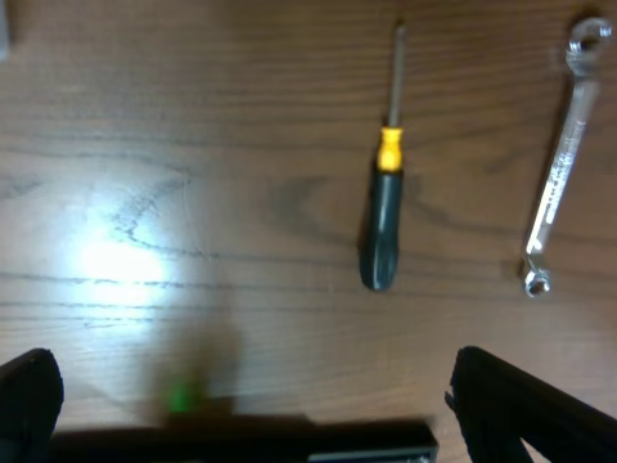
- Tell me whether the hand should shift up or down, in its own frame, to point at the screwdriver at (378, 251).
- Down.
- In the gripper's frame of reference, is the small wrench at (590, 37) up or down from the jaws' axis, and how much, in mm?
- 73 millimeters up.
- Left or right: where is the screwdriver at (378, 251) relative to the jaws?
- Right.
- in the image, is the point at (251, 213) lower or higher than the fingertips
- Higher.
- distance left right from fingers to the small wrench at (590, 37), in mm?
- 182 millimeters to the right.
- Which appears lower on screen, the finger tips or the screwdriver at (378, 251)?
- The finger tips.
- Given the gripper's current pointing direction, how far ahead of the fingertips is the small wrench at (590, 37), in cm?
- About 17 centimeters.
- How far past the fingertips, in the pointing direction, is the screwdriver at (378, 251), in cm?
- About 15 centimeters.
